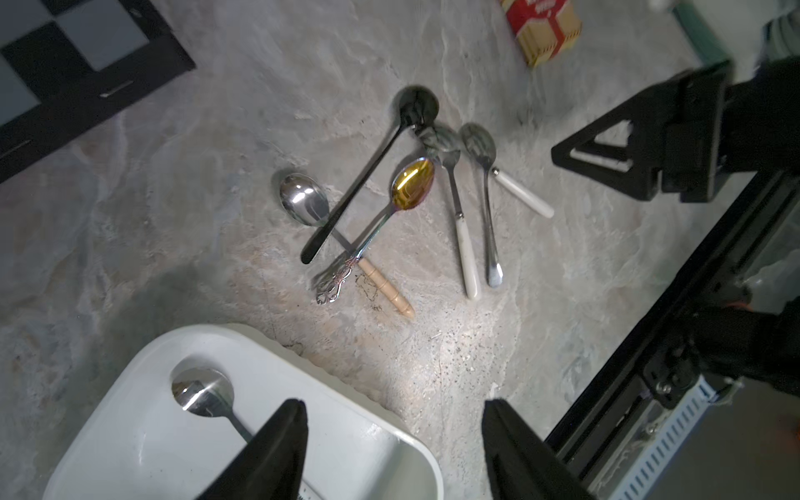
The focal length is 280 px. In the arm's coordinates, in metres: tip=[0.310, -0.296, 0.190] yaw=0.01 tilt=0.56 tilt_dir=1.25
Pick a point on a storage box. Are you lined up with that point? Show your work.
Storage box: at (546, 23)
Spot straight below the gripper: (357, 320)
Gap right in the picture ~ 0.203 m
Gap up in the picture ~ 0.301 m
Picture right, in the arm's axes = (cos(yaw), sin(yaw)) = (cos(0.01), sin(0.01)) = (1.000, 0.010)
Picture up, in the arm's axes = (-sin(yaw), cos(yaw)) = (-0.010, 1.000)
Move = gap right * picture right + gap up * picture up = 0.203 * (1.000, 0.010) + 0.301 * (-0.010, 1.000) = (0.200, 0.303) m
New position = tip + move = (0.310, -0.296) + (0.200, 0.303) = (0.510, 0.007) m
Length of the move = sqrt(0.200**2 + 0.303**2) = 0.363 m
Lined up (within 0.02 m)? 0.363 >= 0.02, so no
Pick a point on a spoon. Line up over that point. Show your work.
Spoon: at (418, 105)
Spot straight below the gripper: (357, 320)
Gap right in the picture ~ 0.062 m
Gap up in the picture ~ 0.209 m
Picture right, in the arm's axes = (cos(yaw), sin(yaw)) = (cos(0.01), sin(0.01)) = (1.000, 0.010)
Picture up, in the arm's axes = (-sin(yaw), cos(yaw)) = (-0.010, 1.000)
Move = gap right * picture right + gap up * picture up = 0.062 * (1.000, 0.010) + 0.209 * (-0.010, 1.000) = (0.060, 0.210) m
New position = tip + move = (0.310, -0.296) + (0.060, 0.210) = (0.370, -0.086) m
Length of the move = sqrt(0.060**2 + 0.210**2) = 0.218 m
Lined up before the move (within 0.02 m)? 0.218 >= 0.02, so no
